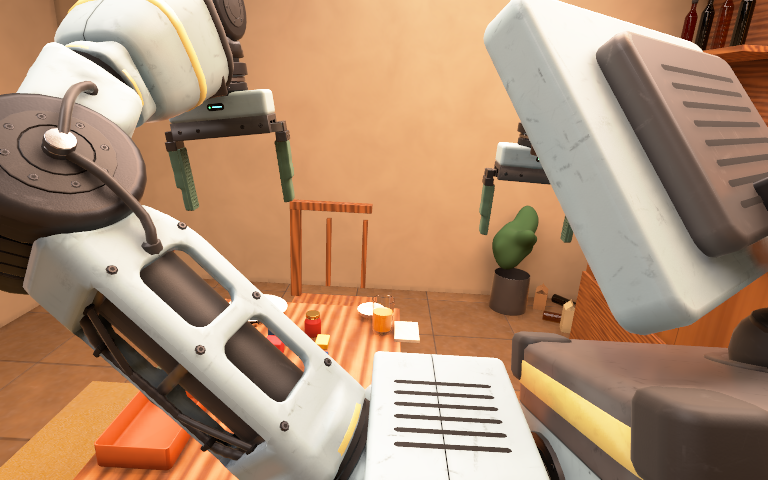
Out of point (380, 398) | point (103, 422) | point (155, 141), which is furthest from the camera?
point (155, 141)

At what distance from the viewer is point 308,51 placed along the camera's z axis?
3114 mm

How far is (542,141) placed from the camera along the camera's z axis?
27.7 cm

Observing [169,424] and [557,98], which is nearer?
[557,98]

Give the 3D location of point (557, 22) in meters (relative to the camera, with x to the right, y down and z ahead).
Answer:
(0.111, -0.139, 0.289)

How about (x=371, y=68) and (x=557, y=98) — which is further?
(x=371, y=68)

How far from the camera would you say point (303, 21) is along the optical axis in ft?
10.032

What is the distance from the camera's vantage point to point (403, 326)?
1495mm

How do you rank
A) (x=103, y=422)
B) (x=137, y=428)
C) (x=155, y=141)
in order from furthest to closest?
(x=155, y=141) → (x=103, y=422) → (x=137, y=428)

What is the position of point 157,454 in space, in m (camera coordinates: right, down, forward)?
(-0.444, 0.421, 0.886)

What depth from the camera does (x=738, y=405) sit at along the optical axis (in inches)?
7.44

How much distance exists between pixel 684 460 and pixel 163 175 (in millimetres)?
3720

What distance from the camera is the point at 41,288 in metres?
0.261

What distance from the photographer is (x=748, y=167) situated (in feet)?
1.022

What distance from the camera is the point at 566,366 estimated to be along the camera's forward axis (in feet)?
0.985

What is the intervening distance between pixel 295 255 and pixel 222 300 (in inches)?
78.85

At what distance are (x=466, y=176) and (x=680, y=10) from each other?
1.747 m

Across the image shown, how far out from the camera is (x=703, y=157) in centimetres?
27.1

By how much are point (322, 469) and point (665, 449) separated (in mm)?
173

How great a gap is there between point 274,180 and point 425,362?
3207 millimetres

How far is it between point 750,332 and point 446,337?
2.692 m

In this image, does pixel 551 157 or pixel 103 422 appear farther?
pixel 103 422

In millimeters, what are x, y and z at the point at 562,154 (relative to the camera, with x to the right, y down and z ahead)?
(106, -51, 268)
